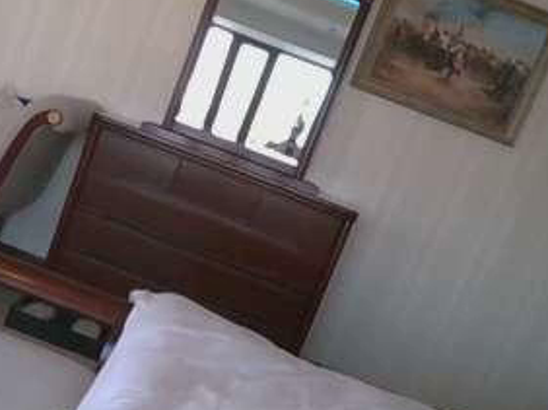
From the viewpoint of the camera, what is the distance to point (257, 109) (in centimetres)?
357.4

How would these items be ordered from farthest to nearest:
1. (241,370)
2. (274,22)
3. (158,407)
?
1. (274,22)
2. (241,370)
3. (158,407)

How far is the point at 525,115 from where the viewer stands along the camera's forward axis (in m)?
3.644

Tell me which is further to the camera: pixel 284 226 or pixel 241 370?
pixel 284 226

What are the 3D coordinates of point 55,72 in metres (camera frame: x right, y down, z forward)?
(-1.024, -0.616, 3.564)

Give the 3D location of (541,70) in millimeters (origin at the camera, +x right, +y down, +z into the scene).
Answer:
(1199, -599, 3623)

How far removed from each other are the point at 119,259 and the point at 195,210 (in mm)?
382

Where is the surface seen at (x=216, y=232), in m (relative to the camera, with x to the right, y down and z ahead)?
(-0.241, 0.116, 3.185)

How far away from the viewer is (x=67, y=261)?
3.181m

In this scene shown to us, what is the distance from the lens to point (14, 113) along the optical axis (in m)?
3.211

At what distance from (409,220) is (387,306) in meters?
0.422

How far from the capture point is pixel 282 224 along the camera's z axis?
319.1cm

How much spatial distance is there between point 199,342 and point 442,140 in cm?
241.5

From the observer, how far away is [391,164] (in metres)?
3.654

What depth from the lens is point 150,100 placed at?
3.590 meters

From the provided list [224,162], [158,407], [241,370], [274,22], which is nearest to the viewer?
[158,407]

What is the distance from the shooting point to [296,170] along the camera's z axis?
361.1cm

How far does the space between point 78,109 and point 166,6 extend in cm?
81.3

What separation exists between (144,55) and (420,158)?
136.5 centimetres

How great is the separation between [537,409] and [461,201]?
1093mm

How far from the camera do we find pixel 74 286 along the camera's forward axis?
5.584 feet

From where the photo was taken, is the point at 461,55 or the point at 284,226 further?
the point at 461,55

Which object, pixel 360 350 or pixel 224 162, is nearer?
pixel 224 162
